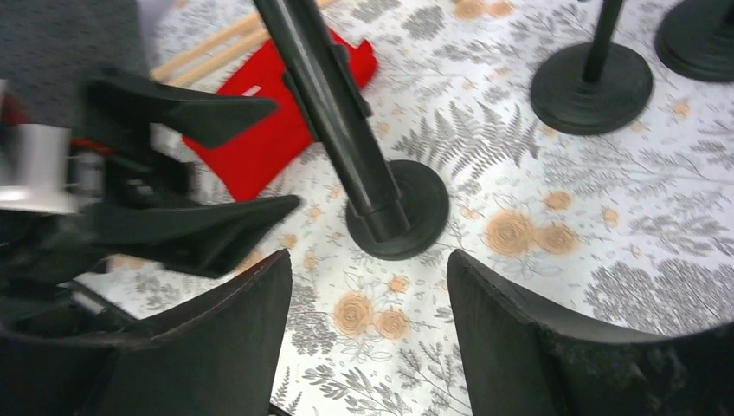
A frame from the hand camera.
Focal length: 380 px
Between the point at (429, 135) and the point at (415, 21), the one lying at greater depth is the point at (415, 21).
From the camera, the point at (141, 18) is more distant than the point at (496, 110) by 29.5 cm.
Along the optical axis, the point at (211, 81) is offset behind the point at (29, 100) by 19.9 cm.
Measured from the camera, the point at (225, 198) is 48.6 cm away.
